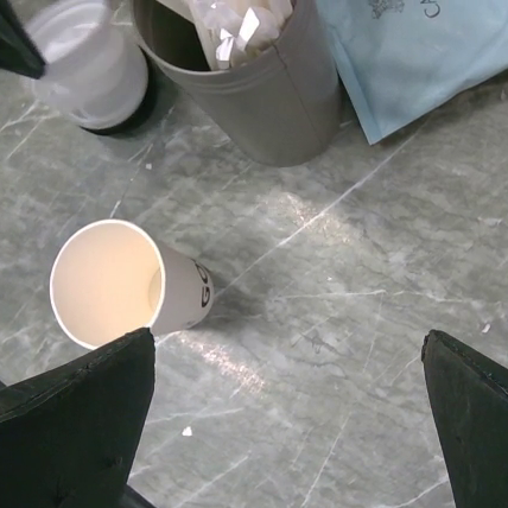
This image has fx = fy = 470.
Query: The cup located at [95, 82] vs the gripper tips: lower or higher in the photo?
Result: The cup located at [95, 82] is higher in the photo.
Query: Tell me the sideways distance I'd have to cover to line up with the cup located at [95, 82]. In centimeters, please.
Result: About 17.1 cm left, I think.
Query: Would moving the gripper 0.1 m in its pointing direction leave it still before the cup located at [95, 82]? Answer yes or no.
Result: yes
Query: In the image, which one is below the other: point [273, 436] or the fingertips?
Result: In the image, point [273, 436] is below the fingertips.
